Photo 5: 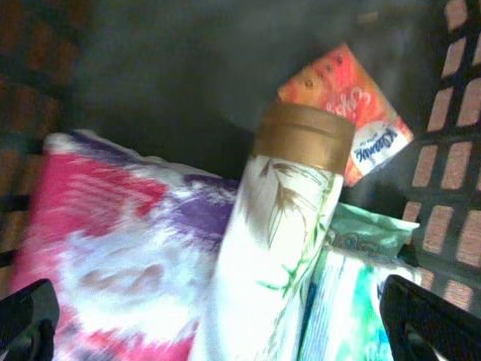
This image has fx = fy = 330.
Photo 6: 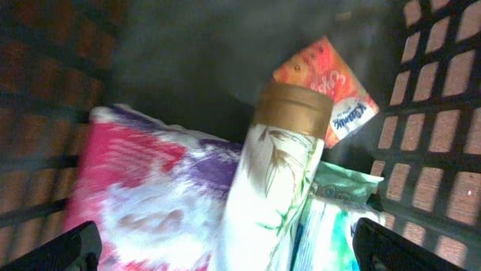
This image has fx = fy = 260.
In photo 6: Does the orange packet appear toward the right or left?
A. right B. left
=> A
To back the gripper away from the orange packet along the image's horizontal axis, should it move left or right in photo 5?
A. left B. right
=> A
